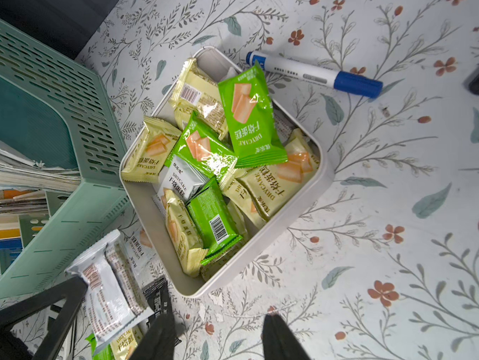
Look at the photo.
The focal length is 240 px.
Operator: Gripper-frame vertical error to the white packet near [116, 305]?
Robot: down by 8.4 cm
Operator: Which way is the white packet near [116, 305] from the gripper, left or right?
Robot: left
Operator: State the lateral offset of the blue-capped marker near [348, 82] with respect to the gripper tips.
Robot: right by 11.5 cm
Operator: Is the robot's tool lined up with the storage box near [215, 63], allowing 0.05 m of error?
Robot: nope
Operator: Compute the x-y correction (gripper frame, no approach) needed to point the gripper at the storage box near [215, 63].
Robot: left by 0.9 cm, up by 8.7 cm
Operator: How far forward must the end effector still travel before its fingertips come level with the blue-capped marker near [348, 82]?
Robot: 17.4 cm
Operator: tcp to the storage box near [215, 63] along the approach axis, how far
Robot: 25.1 cm
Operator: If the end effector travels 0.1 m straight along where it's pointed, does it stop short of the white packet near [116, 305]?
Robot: nope
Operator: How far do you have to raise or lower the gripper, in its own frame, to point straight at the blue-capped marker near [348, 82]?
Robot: up by 7.2 cm
